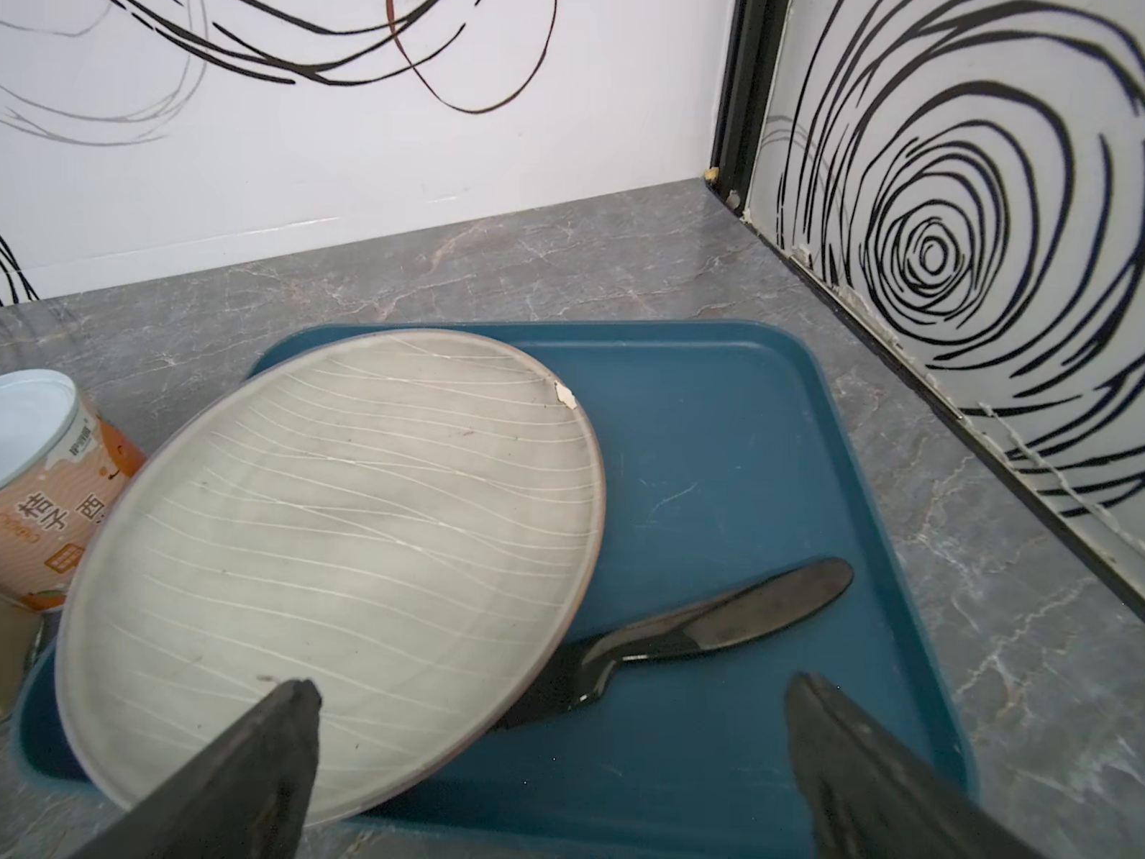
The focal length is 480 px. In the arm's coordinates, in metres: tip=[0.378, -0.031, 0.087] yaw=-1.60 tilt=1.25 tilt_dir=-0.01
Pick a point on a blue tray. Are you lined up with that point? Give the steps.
Blue tray: pixel (660, 773)
Spot straight below the gripper: (565, 788)
Error right in the image ≈ 0.029 m
Error up in the image ≈ 0.004 m
Image right, in the arm's axes = (cos(yaw), sin(yaw)) = (cos(-1.60), sin(-1.60)) = (-0.029, -1.000)
Image up, in the arm's axes = (-sin(yaw), cos(yaw)) = (1.000, -0.029)
Move = error right × image right + error up × image up = 0.029 × (-0.029, -1.000) + 0.004 × (1.000, -0.029) = (0.003, -0.029) m
Target = tip + move = (0.378, -0.031) + (0.003, -0.029) = (0.381, -0.060) m
Distance to move = √(0.003² + (-0.029)²) = 0.029 m
Lined up (within 0.02 m)? 0.029 ≥ 0.02, so no
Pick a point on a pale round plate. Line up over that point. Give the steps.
Pale round plate: pixel (353, 537)
Spot straight below the gripper: (565, 788)
Error right in the image ≈ -0.087 m
Error up in the image ≈ 0.079 m
Image right, in the arm's axes = (cos(yaw), sin(yaw)) = (cos(-1.60), sin(-1.60)) = (-0.029, -1.000)
Image up, in the arm's axes = (-sin(yaw), cos(yaw)) = (1.000, -0.029)
Move = error right × image right + error up × image up = -0.087 × (-0.029, -1.000) + 0.079 × (1.000, -0.029) = (0.082, 0.085) m
Target = tip + move = (0.378, -0.031) + (0.082, 0.085) = (0.460, 0.054) m
Distance to move = √(0.082² + 0.085²) = 0.118 m
Lined up before the move (within 0.02 m)? 0.118 ≥ 0.02, so no
